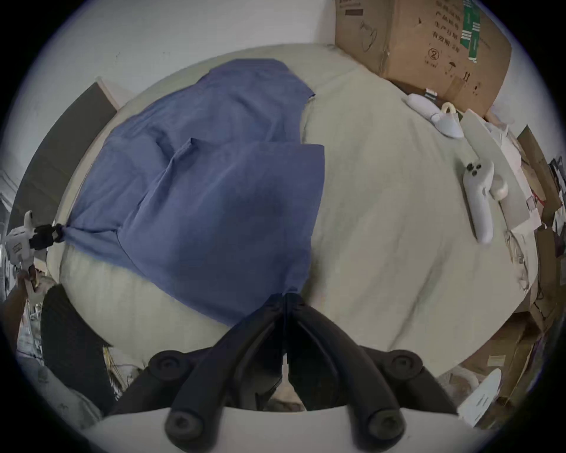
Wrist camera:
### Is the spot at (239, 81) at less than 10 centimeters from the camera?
No

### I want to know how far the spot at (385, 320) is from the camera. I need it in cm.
I'd estimate 10.5 centimeters.

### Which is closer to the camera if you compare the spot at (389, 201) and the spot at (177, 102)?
It's the spot at (389, 201).

